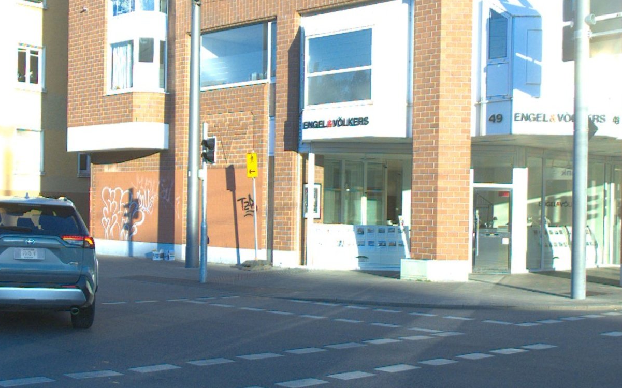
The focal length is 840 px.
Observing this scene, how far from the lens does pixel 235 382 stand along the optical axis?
737 centimetres

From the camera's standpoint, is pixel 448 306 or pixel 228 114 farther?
pixel 228 114

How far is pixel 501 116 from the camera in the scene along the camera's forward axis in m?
19.2

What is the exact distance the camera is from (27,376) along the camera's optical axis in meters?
7.22

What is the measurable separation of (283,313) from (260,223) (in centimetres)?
984

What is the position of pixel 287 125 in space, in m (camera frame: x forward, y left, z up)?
(22.43, 0.64, 1.75)

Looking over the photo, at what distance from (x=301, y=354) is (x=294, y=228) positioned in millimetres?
13329

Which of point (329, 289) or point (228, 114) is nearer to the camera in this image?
point (329, 289)

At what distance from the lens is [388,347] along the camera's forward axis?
31.8 ft

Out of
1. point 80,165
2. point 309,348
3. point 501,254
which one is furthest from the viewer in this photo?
point 80,165

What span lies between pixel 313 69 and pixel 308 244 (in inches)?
172

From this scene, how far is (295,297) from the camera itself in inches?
640

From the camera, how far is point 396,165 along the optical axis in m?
29.7

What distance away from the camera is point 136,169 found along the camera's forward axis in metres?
26.6

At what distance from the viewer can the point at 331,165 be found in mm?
28535

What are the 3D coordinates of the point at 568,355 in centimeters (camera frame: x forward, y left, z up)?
(956, -287, -173)

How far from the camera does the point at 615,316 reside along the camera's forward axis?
13.9m

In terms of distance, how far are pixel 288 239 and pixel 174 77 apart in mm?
6555

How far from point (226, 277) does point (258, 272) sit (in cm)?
97

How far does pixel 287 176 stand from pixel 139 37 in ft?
22.5

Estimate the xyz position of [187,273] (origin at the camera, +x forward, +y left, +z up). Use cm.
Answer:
(2080, 309, -192)

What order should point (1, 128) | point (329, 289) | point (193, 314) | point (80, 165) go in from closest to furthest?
point (193, 314) < point (329, 289) < point (1, 128) < point (80, 165)

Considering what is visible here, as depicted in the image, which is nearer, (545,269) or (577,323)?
(577,323)
